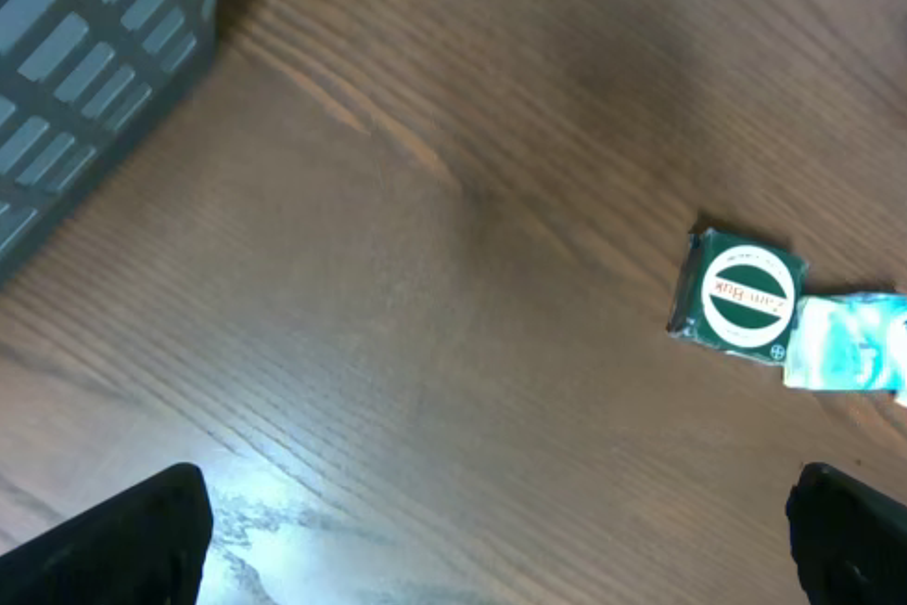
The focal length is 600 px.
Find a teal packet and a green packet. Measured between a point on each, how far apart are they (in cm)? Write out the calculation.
Teal packet: pixel (854, 351), depth: about 33.2 cm
Green packet: pixel (739, 288), depth: about 33.0 cm
Offset in the image plane: about 7.4 cm
Depth offset = 33.2 - 33.0 = 0.2 cm
Distance = sqrt(offset in the image plane^2 + depth offset^2) = sqrt(7.4^2 + 0.2^2) = 7.4 cm
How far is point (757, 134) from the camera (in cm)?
36.9
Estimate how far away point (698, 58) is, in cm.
36.7
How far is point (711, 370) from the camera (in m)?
0.351
